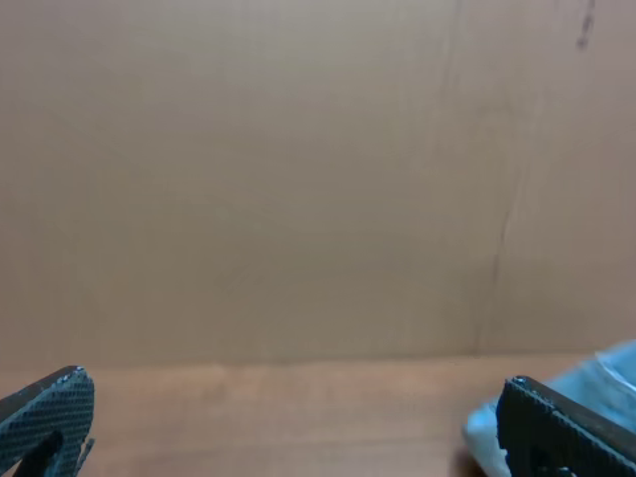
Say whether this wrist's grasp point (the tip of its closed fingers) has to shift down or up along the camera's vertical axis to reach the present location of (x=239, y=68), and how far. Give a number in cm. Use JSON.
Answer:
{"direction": "up", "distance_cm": 24.0}

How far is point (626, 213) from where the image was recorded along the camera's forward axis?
685 mm

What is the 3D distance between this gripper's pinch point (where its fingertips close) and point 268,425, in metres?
0.56

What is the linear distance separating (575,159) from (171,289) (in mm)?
622

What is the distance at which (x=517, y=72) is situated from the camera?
56.9 cm

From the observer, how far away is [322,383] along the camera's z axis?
0.68 metres

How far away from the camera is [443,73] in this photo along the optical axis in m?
0.56

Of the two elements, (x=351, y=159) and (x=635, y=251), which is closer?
(x=351, y=159)

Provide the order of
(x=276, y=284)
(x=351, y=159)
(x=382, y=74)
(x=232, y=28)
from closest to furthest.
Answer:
(x=232, y=28)
(x=382, y=74)
(x=351, y=159)
(x=276, y=284)

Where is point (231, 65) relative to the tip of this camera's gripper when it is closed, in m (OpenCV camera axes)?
(-0.100, -0.243, 0.420)

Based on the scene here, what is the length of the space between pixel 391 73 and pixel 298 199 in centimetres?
20.2

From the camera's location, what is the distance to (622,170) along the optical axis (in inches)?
25.63

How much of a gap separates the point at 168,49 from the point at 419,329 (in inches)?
22.02

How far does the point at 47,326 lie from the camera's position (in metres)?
0.64

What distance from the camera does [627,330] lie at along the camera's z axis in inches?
30.89

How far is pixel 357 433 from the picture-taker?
59.6 centimetres

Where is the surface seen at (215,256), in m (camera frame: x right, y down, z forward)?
(-0.150, 0.026, 0.622)

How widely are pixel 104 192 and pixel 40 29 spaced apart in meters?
0.20

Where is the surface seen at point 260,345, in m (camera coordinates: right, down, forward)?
(-0.095, 0.175, 0.702)

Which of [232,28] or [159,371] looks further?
[159,371]

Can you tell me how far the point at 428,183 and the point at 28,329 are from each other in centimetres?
63.9

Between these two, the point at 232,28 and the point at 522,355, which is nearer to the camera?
the point at 232,28

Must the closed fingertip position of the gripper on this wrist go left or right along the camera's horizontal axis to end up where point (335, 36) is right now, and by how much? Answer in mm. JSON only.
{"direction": "right", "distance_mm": 26}

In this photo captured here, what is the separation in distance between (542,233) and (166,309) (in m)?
0.59

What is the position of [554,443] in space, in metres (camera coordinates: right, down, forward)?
(0.042, 0.037, 0.078)

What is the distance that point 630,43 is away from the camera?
1.886ft

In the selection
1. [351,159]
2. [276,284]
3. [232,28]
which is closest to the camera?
[232,28]
